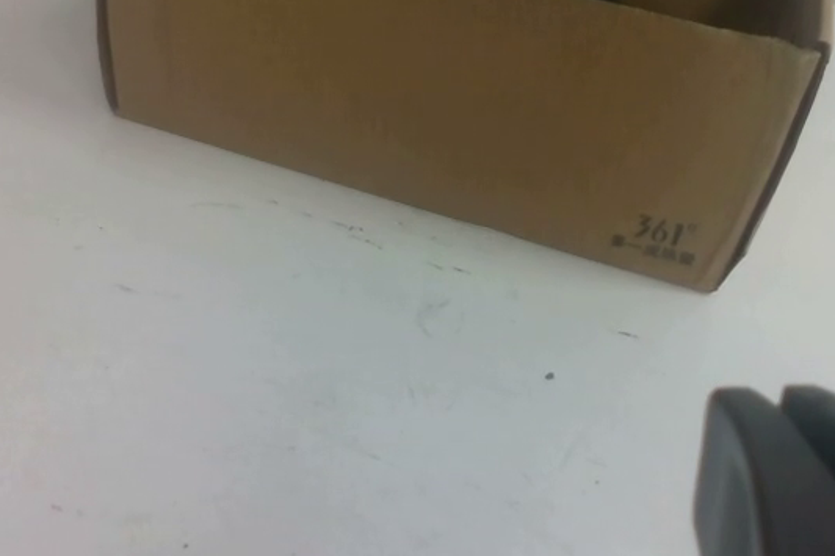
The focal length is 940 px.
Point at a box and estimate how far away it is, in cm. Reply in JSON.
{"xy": [619, 135], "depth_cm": 40.0}
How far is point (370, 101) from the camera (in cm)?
43.4
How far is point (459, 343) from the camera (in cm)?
39.5
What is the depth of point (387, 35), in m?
0.408
